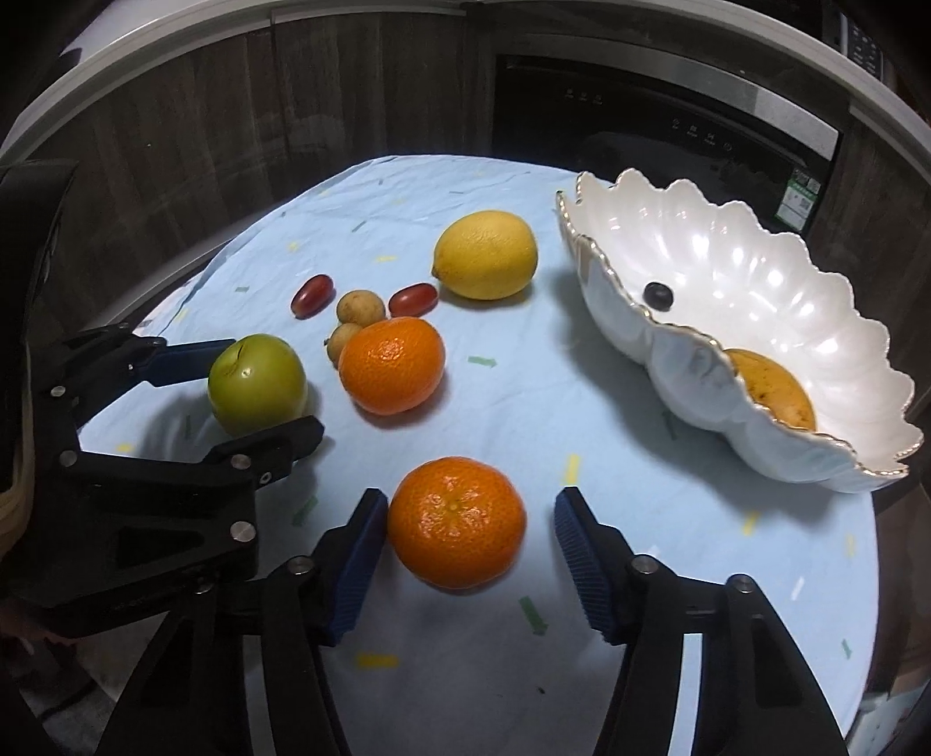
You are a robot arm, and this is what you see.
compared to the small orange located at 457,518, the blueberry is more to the right in this shot.
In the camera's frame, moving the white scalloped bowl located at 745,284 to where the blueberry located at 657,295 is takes 11.6 centimeters left, 3.2 centimeters down and 2.9 centimeters back.
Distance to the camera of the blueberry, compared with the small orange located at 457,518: farther.
